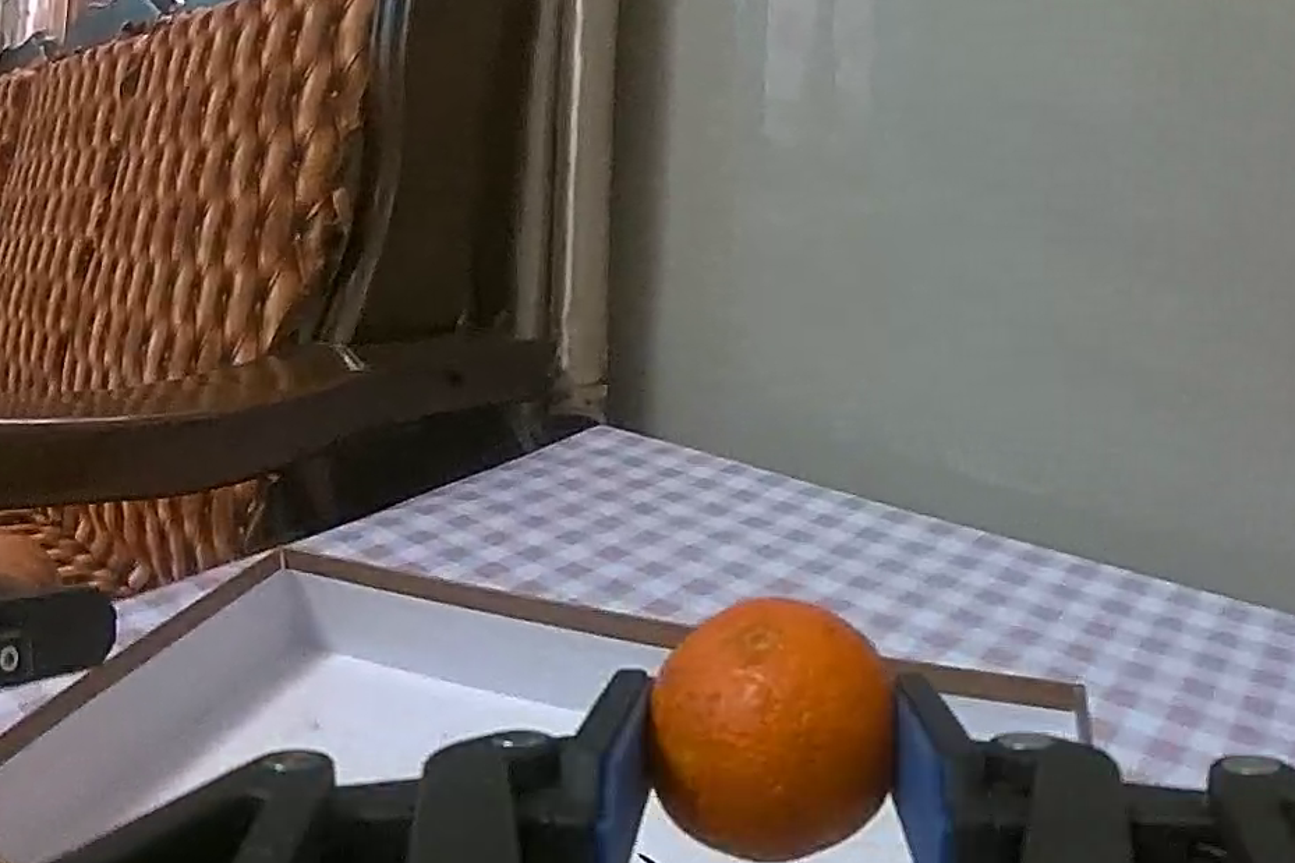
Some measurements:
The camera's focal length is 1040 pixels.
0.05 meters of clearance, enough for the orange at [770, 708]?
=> Yep
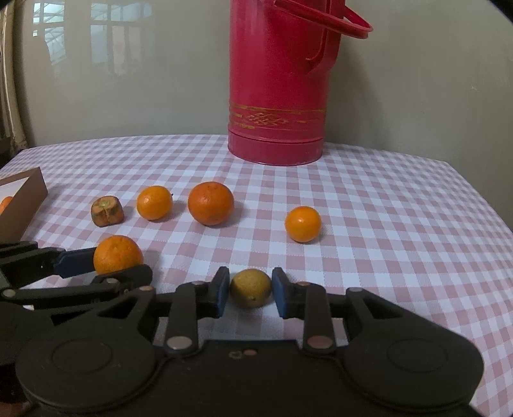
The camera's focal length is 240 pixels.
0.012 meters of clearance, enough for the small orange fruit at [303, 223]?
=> Nope
